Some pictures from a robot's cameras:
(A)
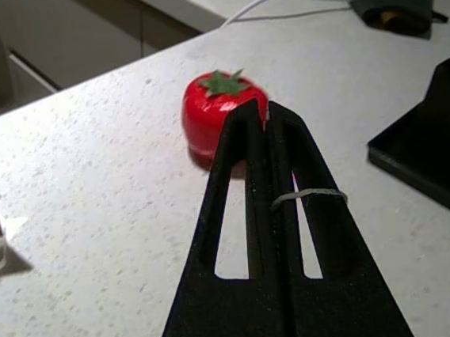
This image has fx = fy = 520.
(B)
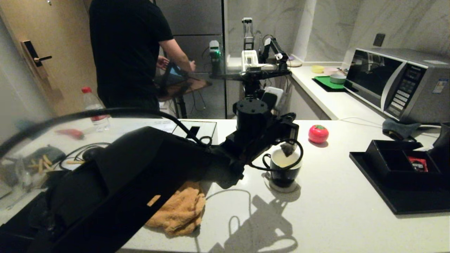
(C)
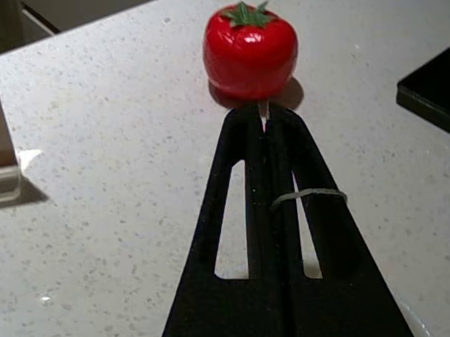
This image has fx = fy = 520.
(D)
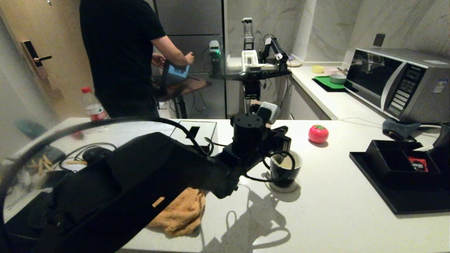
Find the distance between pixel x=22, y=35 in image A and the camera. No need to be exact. around 121 centimeters
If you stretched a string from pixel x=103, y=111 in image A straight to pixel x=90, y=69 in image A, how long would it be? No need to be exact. around 59 centimeters
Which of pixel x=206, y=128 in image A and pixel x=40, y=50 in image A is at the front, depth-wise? pixel x=206, y=128 in image A
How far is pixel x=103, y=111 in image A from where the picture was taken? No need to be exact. around 49 centimeters
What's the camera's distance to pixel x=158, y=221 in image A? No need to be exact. around 39 centimeters
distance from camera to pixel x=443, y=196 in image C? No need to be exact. around 36 centimeters
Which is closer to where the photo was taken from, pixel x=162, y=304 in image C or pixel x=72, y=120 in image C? pixel x=162, y=304 in image C
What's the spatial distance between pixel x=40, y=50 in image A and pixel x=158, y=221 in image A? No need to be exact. around 91 centimeters
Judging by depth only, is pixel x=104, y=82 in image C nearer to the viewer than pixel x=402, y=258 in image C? no
